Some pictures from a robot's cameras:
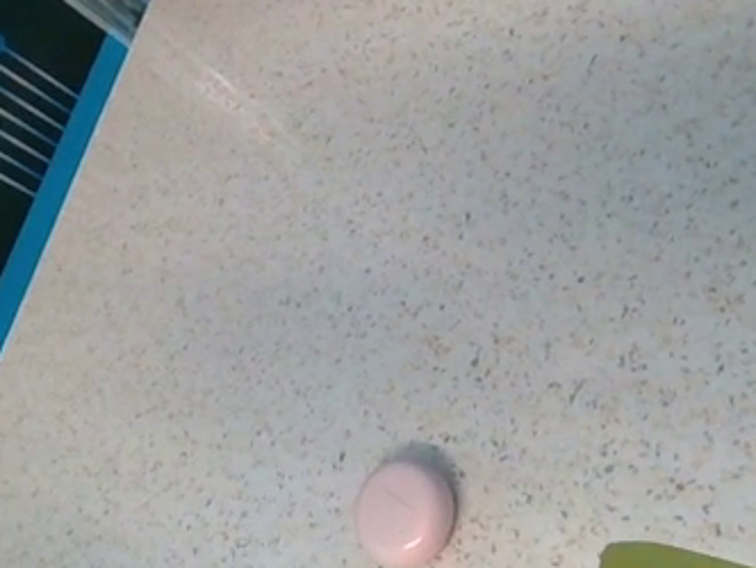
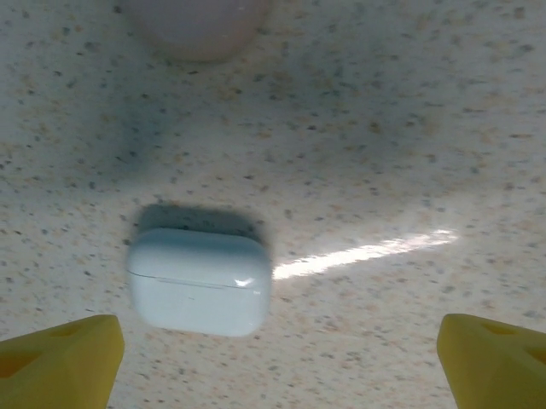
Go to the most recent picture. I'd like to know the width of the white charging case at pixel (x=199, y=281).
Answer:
about 0.056 metres
